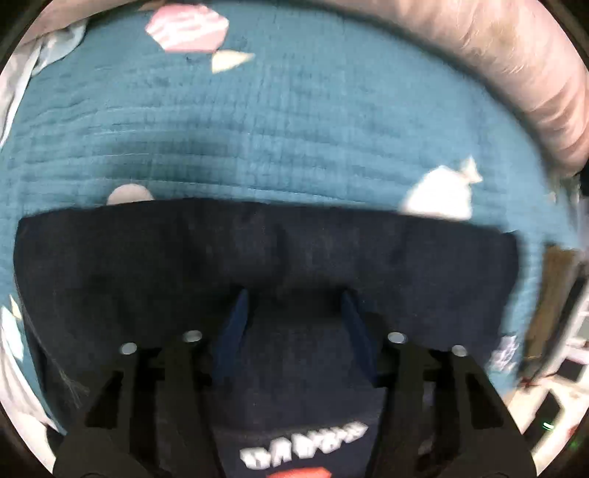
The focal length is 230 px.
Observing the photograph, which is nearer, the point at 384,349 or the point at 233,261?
the point at 384,349

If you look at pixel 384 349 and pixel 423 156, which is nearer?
pixel 384 349

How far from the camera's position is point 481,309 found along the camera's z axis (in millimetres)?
148

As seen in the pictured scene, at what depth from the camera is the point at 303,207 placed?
0.117 meters

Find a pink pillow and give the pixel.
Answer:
(497,74)

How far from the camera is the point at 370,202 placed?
130 mm

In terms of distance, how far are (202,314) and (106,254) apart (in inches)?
2.68

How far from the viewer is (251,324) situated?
113mm

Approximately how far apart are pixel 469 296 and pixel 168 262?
8.59 inches

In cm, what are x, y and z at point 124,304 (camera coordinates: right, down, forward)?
(-9.7, 3.5, 9.7)

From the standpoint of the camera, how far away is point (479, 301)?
0.480 ft

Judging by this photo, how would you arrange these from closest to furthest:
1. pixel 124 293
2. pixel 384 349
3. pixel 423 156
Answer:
pixel 384 349 < pixel 124 293 < pixel 423 156

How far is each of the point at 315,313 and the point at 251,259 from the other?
1.76 inches

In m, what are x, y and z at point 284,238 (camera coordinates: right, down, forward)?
(-0.006, -0.002, 0.113)

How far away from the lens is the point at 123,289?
0.098 m

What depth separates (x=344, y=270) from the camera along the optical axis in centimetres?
12.1

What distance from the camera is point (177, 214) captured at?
104 mm

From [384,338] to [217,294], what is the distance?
0.082 meters
